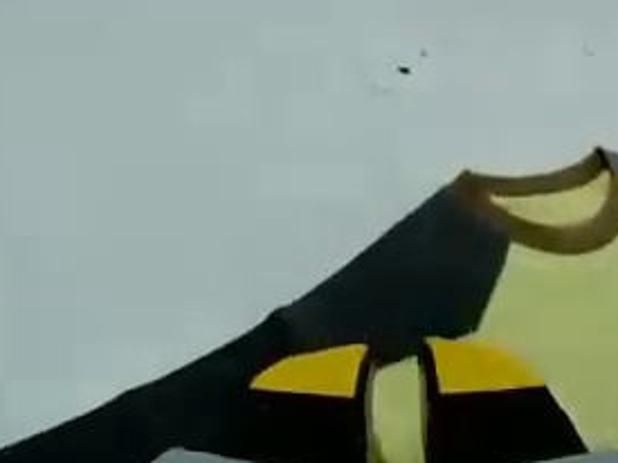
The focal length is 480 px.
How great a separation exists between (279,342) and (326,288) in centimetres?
3.5

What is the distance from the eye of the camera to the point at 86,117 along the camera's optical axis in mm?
272

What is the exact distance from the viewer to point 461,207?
0.26 metres

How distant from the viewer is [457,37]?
38.0 cm

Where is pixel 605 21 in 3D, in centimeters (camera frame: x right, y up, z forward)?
(36.4, 25.1, 46.5)

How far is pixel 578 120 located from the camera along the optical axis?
32.6 cm

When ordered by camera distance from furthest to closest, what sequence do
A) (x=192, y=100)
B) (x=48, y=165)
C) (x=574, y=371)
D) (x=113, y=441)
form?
(x=192, y=100), (x=48, y=165), (x=574, y=371), (x=113, y=441)

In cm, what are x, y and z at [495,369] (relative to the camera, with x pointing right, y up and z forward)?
(3.7, -3.0, 9.1)

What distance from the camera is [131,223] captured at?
23.3 cm

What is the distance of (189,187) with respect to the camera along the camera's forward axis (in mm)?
251

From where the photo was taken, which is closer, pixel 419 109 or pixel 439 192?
pixel 439 192

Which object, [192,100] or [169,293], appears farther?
[192,100]

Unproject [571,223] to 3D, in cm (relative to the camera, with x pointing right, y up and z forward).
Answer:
(15.5, 0.0, 25.5)

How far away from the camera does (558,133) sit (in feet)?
1.02

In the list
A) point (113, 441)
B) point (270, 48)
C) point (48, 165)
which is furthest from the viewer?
point (270, 48)

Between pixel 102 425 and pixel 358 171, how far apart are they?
0.19m

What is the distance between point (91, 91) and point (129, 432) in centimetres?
21.7

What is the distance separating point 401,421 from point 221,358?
0.252 feet

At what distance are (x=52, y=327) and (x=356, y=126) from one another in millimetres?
211

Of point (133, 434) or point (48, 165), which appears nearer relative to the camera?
point (133, 434)

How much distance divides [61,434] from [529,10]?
0.55 m

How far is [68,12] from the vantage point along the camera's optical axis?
34.2 cm

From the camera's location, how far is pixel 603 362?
199 millimetres
